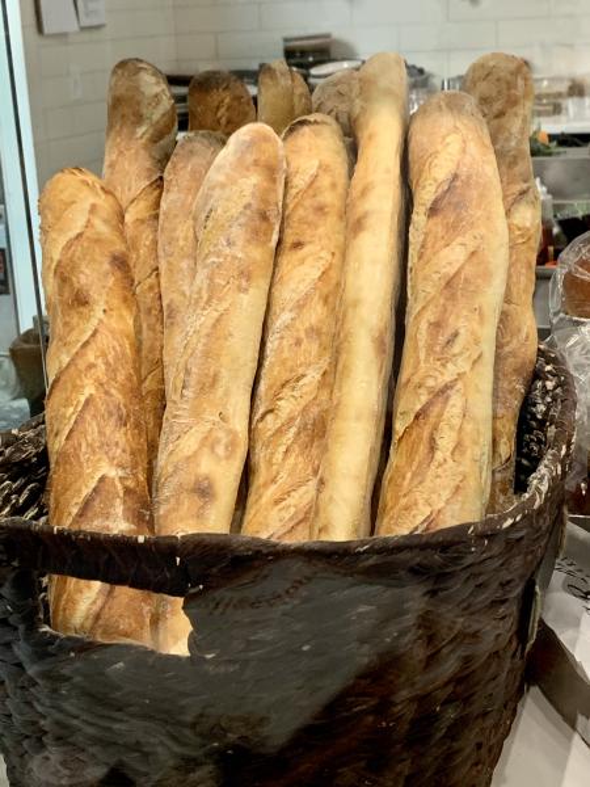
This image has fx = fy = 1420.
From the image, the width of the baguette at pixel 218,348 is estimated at 60 mm.
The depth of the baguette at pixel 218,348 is 1110 mm.
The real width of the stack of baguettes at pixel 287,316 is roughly 422 mm.
